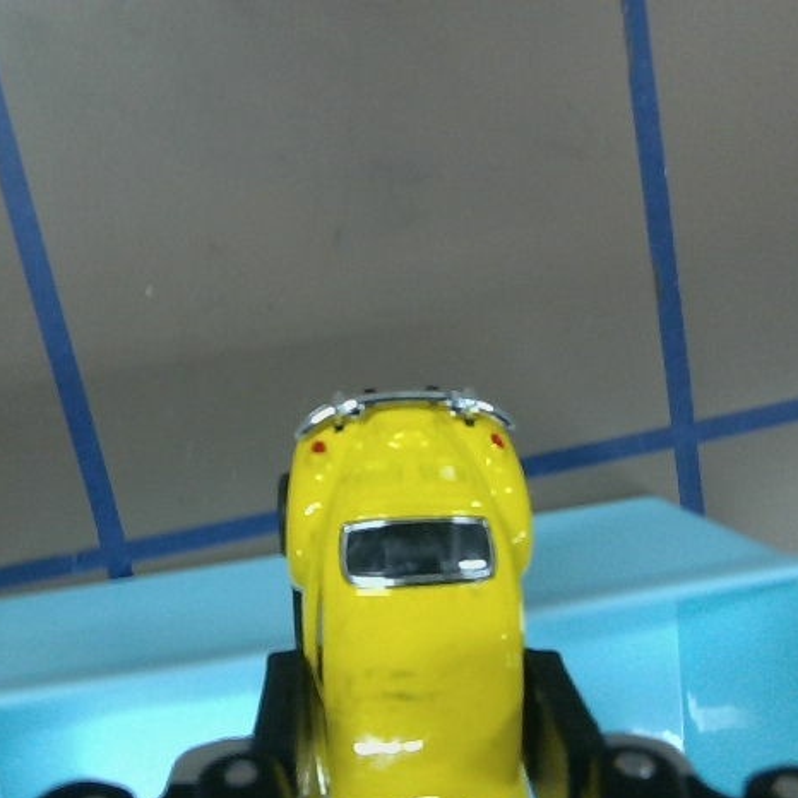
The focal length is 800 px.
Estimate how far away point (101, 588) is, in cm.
32.0
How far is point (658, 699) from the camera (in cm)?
34.8
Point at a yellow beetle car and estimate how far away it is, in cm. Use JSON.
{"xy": [403, 500], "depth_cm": 14.0}
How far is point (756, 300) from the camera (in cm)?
32.1
